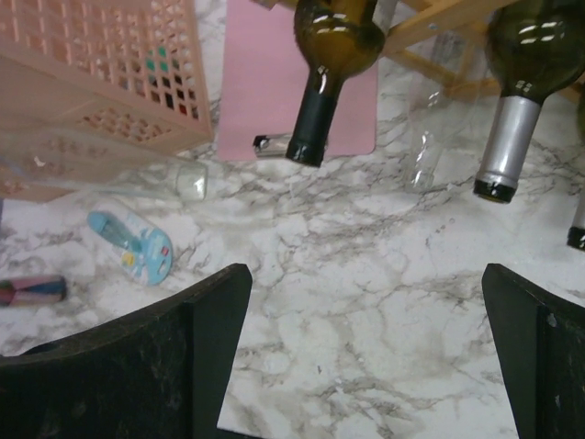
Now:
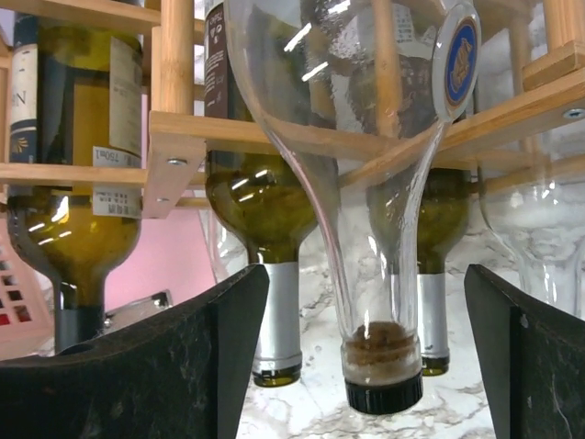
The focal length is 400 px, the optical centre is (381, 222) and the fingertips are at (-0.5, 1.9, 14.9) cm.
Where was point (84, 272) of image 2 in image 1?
[334, 70]
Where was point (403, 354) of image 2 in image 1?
out of view
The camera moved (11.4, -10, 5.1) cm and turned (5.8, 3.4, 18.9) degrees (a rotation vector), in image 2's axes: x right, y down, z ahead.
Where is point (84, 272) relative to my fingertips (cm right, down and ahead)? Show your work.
Same point in image 1: (334, 70)
Lens distortion: small
Without the rotation = (334, 70) rotated by (-5.8, -3.4, -18.9) degrees = (272, 139)
Shift in x = 272 − 84 = 188 px
Pixels from centre = 272 − 381 = -109 px
Depth = (focal length × move right − pixels from centre × move ahead) / shift = (400 × 11.4 − (-109) × 5.1) / 188 = (4560 − (-555.9)) / 188 = 5115.9 / 188 = 27.2 cm
Right of the camera ≈ -20.5 cm
Down from the camera ≈ 3.4 cm
Offset = (right, down, depth) − fingertips = (-20.5, 3.4, 27.2) − (-0.5, 1.9, 14.9) = (-20.0, 1.5, 12.3) cm
If I closed now, would that point be between the fingertips? no
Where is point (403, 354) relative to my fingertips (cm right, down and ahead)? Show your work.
Same point in image 1: out of view, so can't triangulate
Depth ≈ 13.9 cm
Right of the camera = (x − centre x) × depth / focal length = (403 − 381) × 13.9 / 400 = 0.8 cm
Down from the camera = (y − centre y) × depth / focal length = (354 − 222) × 13.9 / 400 = 4.6 cm
Offset = (right, down, depth) − fingertips = (0.8, 4.6, 13.9) − (-0.5, 1.9, 14.9) = (1.3, 2.7, -1.0) cm
If I closed now, would that point be between the fingertips? maybe
